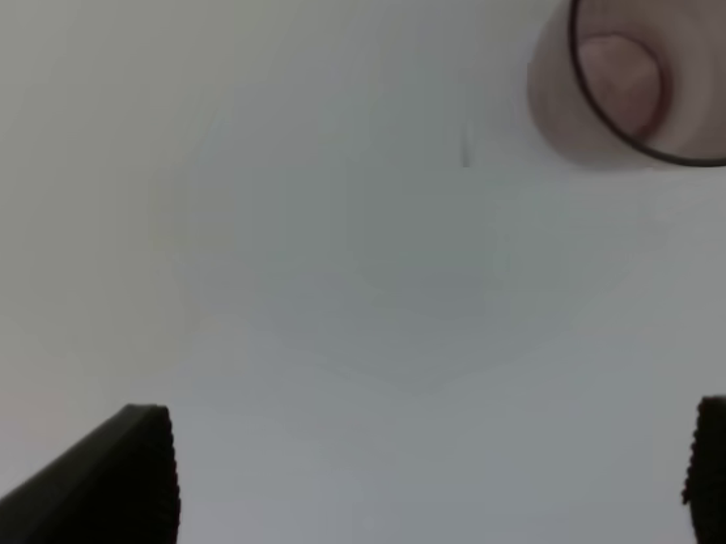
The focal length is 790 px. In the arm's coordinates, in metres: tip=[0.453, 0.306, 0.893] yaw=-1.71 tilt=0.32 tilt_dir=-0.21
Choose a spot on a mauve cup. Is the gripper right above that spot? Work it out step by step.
Mauve cup: at (679, 52)
Spot straight below the gripper: (403, 279)
Error right in the image ~ 0.097 m
Error up in the image ~ 0.080 m
Image right, in the arm's axes = (cos(yaw), sin(yaw)) = (cos(-1.71), sin(-1.71)) = (-0.139, -0.990)
Image up, in the arm's axes = (-sin(yaw), cos(yaw)) = (0.990, -0.139)
Move = error right * image right + error up * image up = 0.097 * (-0.139, -0.990) + 0.080 * (0.990, -0.139) = (0.066, -0.107) m
New position = tip + move = (0.453, 0.306) + (0.066, -0.107) = (0.519, 0.199) m
Length of the move = sqrt(0.066**2 + (-0.107)**2) = 0.126 m
Lined up (within 0.02 m)? 0.126 >= 0.02, so no
